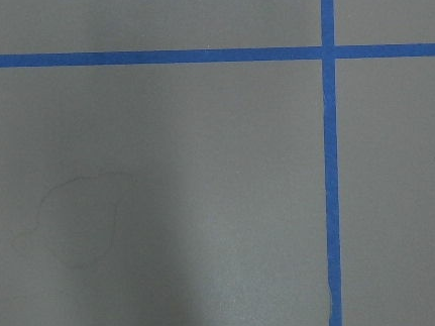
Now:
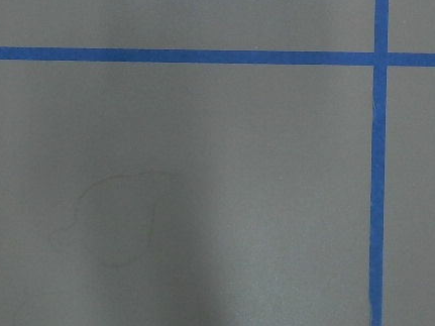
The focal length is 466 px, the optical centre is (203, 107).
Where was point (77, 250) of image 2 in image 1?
[41, 254]
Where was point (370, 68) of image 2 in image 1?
[319, 61]
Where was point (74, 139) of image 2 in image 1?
[33, 144]
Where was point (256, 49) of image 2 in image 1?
[209, 48]
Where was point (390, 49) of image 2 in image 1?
[336, 43]
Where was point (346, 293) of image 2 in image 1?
[306, 280]
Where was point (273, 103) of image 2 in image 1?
[227, 100]
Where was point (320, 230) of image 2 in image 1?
[278, 221]
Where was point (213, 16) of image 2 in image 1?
[165, 17]
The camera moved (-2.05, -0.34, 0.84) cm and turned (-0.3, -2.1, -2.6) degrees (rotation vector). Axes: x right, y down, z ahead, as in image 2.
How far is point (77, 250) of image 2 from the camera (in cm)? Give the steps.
In image 1: (41, 254)
Lens distortion: small
Corrected for the turn = (41, 254) rotated by (0.3, 2.1, 2.6) degrees = (54, 243)
Shift in x = 54 - 77 = -23 px
Pixels from centre = 54 - 203 = -149 px
Depth = (focal length * move right - pixels from centre * move ahead) / shift = (466 * (-2.05) - (-149) * 0.84) / (-23) = (-955.3 - (-125.16)) / (-23) = -830.14 / (-23) = 36.1 cm
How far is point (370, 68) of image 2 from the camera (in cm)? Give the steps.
In image 1: (319, 61)
Lens distortion: small
Corrected for the turn = (319, 61) rotated by (0.3, 2.1, 2.6) degrees = (339, 64)
Shift in x = 339 - 370 = -31 px
Pixels from centre = 339 - 203 = 136 px
Depth = (focal length * move right - pixels from centre * move ahead) / shift = (466 * (-2.05) - 136 * 0.84) / (-31) = (-955.3 - 114.24) / (-31) = -1069.54 / (-31) = 34.5 cm
